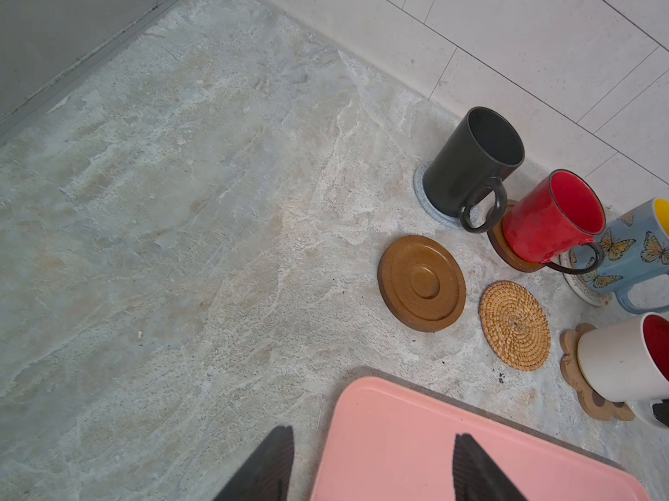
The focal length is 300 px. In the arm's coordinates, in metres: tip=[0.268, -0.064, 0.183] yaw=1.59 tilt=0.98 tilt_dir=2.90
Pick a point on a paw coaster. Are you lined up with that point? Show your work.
Paw coaster: at (570, 352)
Where the gripper would land if it went straight down: (290, 436)
Offset right in the image ≈ 0.348 m
Offset up in the image ≈ 0.084 m
Image right, in the arm's axes = (cos(yaw), sin(yaw)) = (cos(1.59), sin(1.59)) = (-0.019, 1.000)
Image up, in the arm's axes = (-sin(yaw), cos(yaw)) = (-1.000, -0.019)
Move = offset right × image right + offset up × image up = 0.348 × (-0.019, 1.000) + 0.084 × (-1.000, -0.019) = (-0.091, 0.346) m
Goal = tip + move = (0.268, -0.064) + (-0.091, 0.346) = (0.177, 0.282) m
Distance to move = √((-0.091)² + 0.346²) = 0.358 m
Lined up (within 0.02 m)? 0.358 ≥ 0.02, so no
